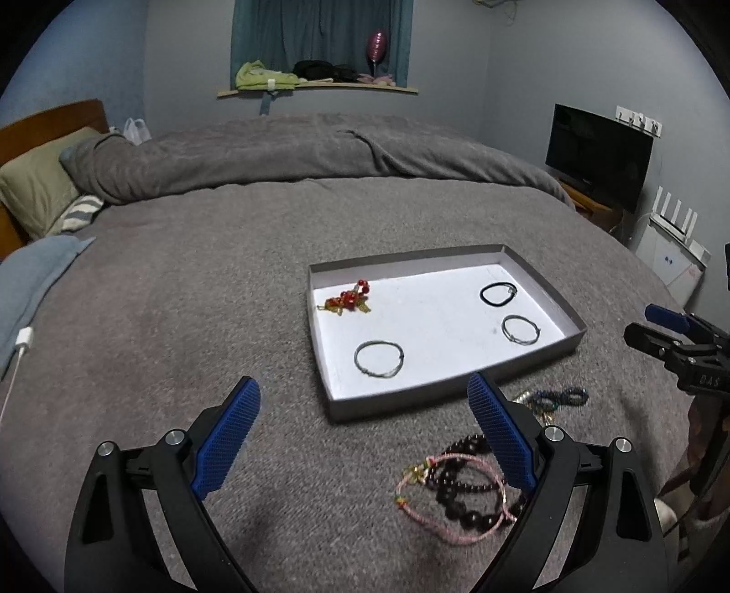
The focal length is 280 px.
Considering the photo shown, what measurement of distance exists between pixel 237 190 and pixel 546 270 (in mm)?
715

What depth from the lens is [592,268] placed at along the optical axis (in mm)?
419

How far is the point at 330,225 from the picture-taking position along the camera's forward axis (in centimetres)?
48.8

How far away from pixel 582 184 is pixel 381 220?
1.468 m

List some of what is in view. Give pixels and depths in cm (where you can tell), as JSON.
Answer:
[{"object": "TV", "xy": [598, 158]}, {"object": "blue bead bracelet", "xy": [555, 397]}, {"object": "dark bead bracelet", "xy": [461, 488]}, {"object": "black band", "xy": [498, 293]}, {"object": "shallow white tray", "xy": [452, 388], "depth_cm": 21.8}, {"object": "folded duvet", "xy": [274, 151], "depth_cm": 68.2}]

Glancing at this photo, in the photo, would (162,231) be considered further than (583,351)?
Yes

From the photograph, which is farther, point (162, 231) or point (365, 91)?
point (365, 91)

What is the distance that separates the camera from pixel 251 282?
35.3cm

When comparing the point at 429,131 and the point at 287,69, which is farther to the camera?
the point at 287,69

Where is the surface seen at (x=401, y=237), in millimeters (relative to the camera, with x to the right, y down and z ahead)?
(60, -105, 457)

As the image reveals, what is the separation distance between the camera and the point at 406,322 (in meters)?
0.306

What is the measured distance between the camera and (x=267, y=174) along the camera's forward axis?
0.683 meters

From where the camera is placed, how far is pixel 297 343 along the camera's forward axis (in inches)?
11.08

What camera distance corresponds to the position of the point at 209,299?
323 millimetres

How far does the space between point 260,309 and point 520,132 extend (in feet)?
7.464

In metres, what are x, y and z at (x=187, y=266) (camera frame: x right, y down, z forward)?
(-0.281, -0.055, 0.379)

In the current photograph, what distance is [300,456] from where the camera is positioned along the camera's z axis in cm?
18.4

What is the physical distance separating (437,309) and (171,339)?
0.316m
